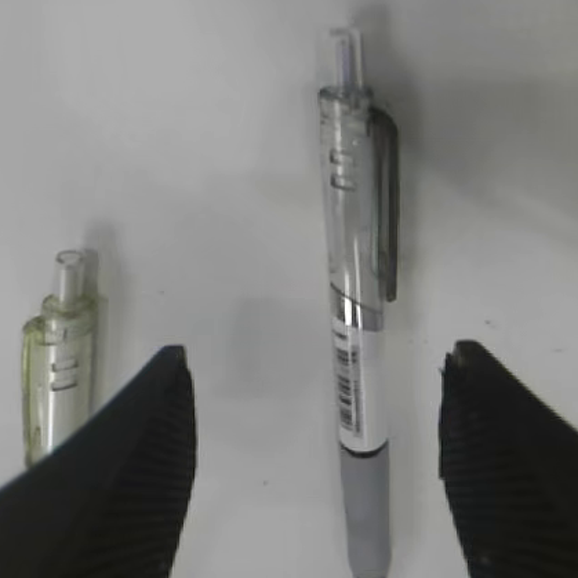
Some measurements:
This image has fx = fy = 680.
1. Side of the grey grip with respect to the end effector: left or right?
right
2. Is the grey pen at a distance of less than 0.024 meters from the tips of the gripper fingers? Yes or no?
No
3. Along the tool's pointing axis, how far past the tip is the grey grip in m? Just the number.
0.020
